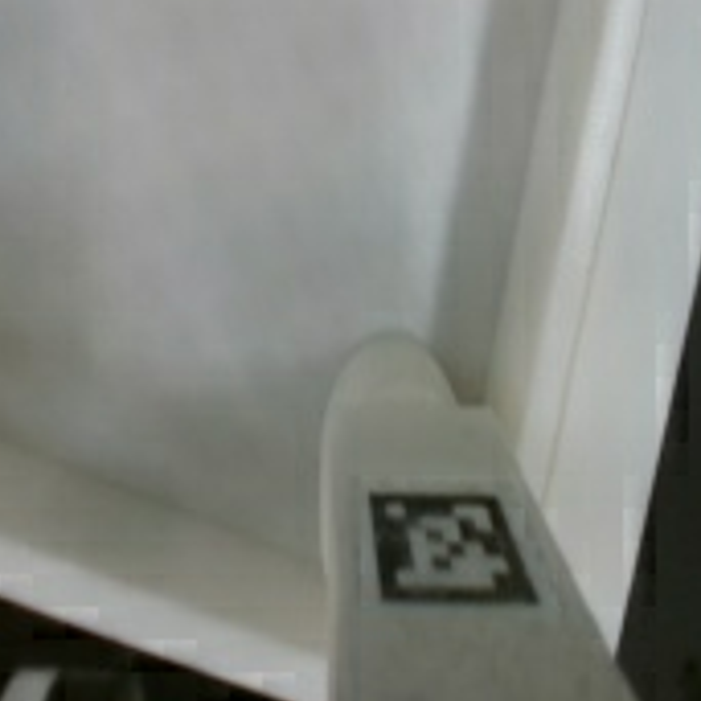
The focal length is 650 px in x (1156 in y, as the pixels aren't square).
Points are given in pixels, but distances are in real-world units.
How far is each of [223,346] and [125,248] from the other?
0.023m

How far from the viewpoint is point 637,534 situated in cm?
12.8

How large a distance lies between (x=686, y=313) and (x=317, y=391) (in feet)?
0.249

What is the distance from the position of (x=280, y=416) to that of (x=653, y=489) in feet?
0.302

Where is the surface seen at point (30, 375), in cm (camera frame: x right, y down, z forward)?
(-6.8, 0.3, 14.0)

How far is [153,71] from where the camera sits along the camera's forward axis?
136 mm

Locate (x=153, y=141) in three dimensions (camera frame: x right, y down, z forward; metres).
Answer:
(-0.041, -0.025, 0.137)

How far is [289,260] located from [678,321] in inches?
3.11

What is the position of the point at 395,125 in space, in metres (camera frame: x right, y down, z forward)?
(0.010, -0.028, 0.141)

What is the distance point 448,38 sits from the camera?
13.9 cm

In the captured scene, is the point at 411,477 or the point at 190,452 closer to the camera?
the point at 411,477

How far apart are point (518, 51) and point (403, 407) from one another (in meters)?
0.051

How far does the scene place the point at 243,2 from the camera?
0.444 ft

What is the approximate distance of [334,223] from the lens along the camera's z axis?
142 millimetres

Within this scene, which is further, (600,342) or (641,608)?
(641,608)

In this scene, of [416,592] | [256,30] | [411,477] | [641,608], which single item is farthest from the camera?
[641,608]

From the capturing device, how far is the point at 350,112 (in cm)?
14.0

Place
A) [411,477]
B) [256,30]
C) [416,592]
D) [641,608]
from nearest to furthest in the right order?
[416,592] → [411,477] → [256,30] → [641,608]

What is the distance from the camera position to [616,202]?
0.395ft

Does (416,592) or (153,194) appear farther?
(153,194)

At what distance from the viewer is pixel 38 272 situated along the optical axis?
0.454ft

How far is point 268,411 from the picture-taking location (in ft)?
0.477

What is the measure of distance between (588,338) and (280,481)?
2.69 inches
